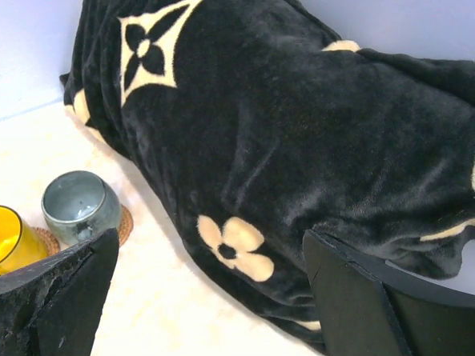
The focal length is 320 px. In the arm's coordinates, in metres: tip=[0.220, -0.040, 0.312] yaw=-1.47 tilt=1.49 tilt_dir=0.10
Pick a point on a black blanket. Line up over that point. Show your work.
Black blanket: pixel (267, 130)
Spot straight below the gripper: (209, 347)
Offset right in the picture ≈ 0.049 m
Offset up in the picture ≈ 0.135 m
Picture right, in the arm's axes = (cos(yaw), sin(yaw)) = (cos(-1.47), sin(-1.47)) = (0.101, -0.995)
Picture up, in the arm's axes = (-sin(yaw), cos(yaw)) = (0.995, 0.101)
Move = offset right × picture right + offset up × picture up = 0.049 × (0.101, -0.995) + 0.135 × (0.995, 0.101) = (0.139, -0.035) m
New position = tip + move = (0.220, -0.040) + (0.139, -0.035) = (0.359, -0.075) m
Length of the move = √(0.139² + (-0.035)²) = 0.143 m
Lined up before moving (within 0.02 m)? 0.143 ≥ 0.02, so no
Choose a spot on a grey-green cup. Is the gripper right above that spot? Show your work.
Grey-green cup: pixel (80, 204)
Spot straight below the gripper: (209, 347)
Offset right in the picture ≈ -0.196 m
Offset up in the picture ≈ 0.190 m
Picture right, in the arm's axes = (cos(yaw), sin(yaw)) = (cos(-1.47), sin(-1.47)) = (0.101, -0.995)
Picture up, in the arm's axes = (-sin(yaw), cos(yaw)) = (0.995, 0.101)
Move = offset right × picture right + offset up × picture up = -0.196 × (0.101, -0.995) + 0.190 × (0.995, 0.101) = (0.169, 0.214) m
New position = tip + move = (0.220, -0.040) + (0.169, 0.214) = (0.389, 0.174) m
Length of the move = √(0.169² + 0.214²) = 0.273 m
Lined up (within 0.02 m)? 0.273 ≥ 0.02, so no
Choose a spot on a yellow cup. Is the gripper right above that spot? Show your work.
Yellow cup: pixel (0, 244)
Spot straight below the gripper: (209, 347)
Offset right in the picture ≈ -0.293 m
Offset up in the picture ≈ 0.125 m
Picture right, in the arm's axes = (cos(yaw), sin(yaw)) = (cos(-1.47), sin(-1.47)) = (0.101, -0.995)
Picture up, in the arm's axes = (-sin(yaw), cos(yaw)) = (0.995, 0.101)
Move = offset right × picture right + offset up × picture up = -0.293 × (0.101, -0.995) + 0.125 × (0.995, 0.101) = (0.095, 0.304) m
New position = tip + move = (0.220, -0.040) + (0.095, 0.304) = (0.315, 0.264) m
Length of the move = √(0.095² + 0.304²) = 0.318 m
Lined up (within 0.02 m)? 0.318 ≥ 0.02, so no
